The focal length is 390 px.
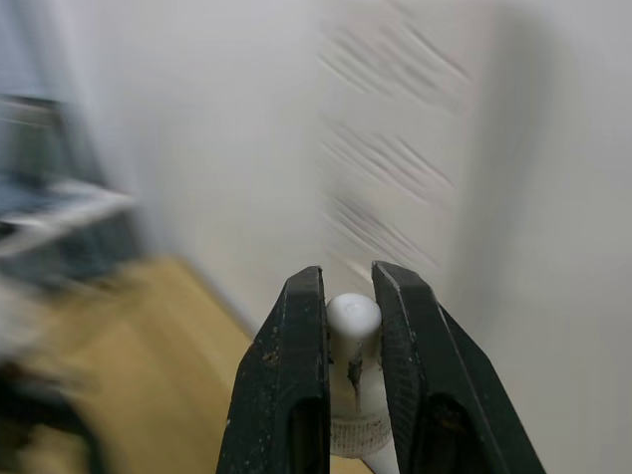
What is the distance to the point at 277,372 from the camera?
0.207 ft

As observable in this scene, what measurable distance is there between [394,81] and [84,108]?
2.787ft

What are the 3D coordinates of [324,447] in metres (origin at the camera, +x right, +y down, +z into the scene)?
(0.001, 0.034, 0.063)

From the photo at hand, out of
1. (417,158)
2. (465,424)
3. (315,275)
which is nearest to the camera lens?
(465,424)

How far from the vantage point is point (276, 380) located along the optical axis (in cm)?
6.2

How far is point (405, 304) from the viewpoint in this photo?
7.5 cm

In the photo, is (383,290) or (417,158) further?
(417,158)

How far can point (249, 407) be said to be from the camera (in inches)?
2.35

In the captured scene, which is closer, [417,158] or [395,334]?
[395,334]

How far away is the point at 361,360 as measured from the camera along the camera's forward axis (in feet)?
0.278

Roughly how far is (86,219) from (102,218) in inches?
1.26

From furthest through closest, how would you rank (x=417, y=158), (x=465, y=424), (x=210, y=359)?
(x=210, y=359)
(x=417, y=158)
(x=465, y=424)

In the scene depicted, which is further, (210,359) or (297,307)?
(210,359)

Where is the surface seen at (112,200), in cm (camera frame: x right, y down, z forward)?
(-45.7, -8.1, 86.2)

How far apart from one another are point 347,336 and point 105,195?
3.063 feet

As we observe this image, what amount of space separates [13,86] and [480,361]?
44.47 inches

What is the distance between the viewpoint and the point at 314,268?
0.090m

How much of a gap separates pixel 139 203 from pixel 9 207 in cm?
32.5

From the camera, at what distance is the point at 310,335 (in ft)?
0.225

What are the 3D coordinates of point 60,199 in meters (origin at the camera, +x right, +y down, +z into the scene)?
(-0.573, -0.084, 0.858)

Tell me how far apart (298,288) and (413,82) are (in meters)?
0.102

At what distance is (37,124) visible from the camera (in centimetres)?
86.4

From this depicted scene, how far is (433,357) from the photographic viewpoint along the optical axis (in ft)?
0.209
